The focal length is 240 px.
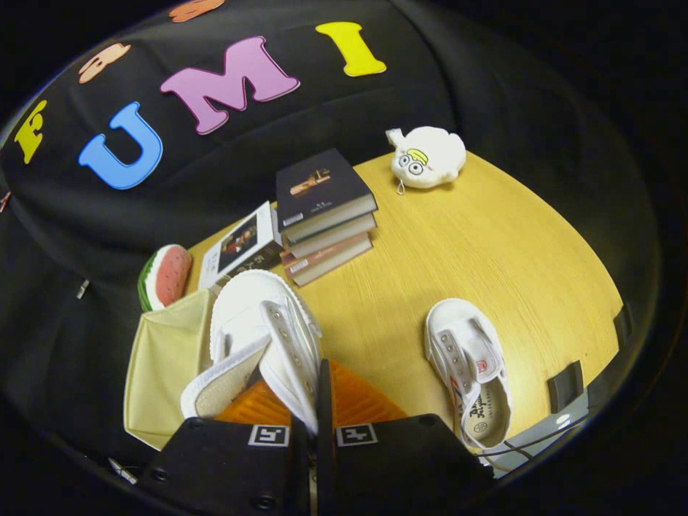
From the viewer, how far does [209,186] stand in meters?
0.683

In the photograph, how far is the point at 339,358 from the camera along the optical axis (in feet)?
1.038

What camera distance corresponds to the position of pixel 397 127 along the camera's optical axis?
722 mm

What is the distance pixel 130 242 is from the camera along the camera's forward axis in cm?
67.8

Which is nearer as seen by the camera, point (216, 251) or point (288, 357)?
point (288, 357)

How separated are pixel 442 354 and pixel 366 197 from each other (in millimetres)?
274

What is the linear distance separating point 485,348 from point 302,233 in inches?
12.72

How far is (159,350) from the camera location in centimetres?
31.1

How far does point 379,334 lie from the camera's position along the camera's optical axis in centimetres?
32.4

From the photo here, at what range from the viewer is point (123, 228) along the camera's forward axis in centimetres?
62.4

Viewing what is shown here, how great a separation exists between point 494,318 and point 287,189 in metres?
0.454

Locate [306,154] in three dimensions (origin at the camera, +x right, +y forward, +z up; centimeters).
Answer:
(-11.2, 70.7, 38.7)

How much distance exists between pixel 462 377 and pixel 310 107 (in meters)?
0.804

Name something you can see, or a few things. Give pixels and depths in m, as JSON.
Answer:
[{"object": "stacked books", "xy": [326, 216], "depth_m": 0.370}, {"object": "wooden table", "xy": [497, 245], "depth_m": 0.344}]

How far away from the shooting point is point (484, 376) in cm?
17.6

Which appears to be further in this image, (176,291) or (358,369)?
(176,291)

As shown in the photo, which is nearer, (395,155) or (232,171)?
(395,155)

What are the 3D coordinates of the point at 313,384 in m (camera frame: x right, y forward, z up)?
(-0.014, 0.104, -0.073)
